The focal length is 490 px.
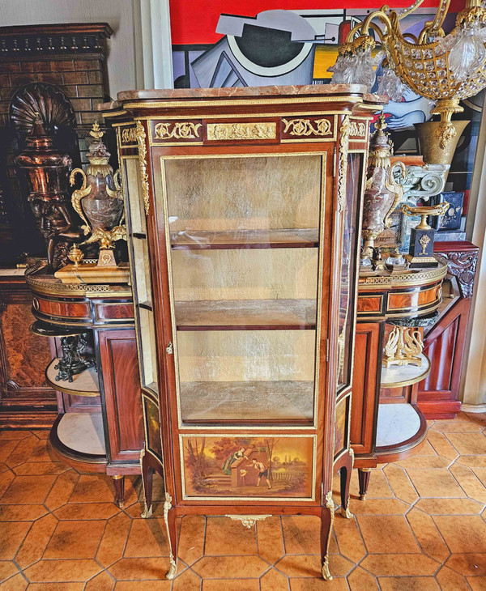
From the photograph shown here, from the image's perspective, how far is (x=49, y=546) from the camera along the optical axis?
214 cm

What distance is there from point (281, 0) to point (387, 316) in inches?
64.9

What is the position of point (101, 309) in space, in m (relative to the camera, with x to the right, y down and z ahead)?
(-0.60, 0.06, 2.08)

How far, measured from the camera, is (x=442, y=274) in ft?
7.35

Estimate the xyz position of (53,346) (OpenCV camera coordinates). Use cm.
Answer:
(-107, 29, 277)

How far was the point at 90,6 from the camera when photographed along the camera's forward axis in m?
2.43

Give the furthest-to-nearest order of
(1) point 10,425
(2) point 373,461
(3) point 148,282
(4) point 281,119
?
(1) point 10,425
(2) point 373,461
(3) point 148,282
(4) point 281,119

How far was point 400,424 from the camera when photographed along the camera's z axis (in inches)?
98.2

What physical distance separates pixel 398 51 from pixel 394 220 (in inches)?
38.5

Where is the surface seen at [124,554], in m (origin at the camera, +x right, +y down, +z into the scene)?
(-0.51, 1.11, 2.10)

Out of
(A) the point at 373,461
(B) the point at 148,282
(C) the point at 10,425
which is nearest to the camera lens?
(B) the point at 148,282

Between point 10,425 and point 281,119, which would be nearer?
point 281,119

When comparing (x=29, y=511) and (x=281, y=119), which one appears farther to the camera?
(x=29, y=511)

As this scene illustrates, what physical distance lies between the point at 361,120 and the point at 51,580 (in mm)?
2142

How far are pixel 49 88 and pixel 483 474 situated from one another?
3.00m

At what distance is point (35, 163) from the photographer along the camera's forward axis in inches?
101

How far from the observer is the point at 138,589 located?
1.94 meters

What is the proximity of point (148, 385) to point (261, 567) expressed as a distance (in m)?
0.88

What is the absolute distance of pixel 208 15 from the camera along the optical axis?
245cm

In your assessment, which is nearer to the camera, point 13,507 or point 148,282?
point 148,282

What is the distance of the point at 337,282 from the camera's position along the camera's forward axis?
5.73 feet

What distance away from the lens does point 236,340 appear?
81.0 inches

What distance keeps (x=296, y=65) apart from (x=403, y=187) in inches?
32.7
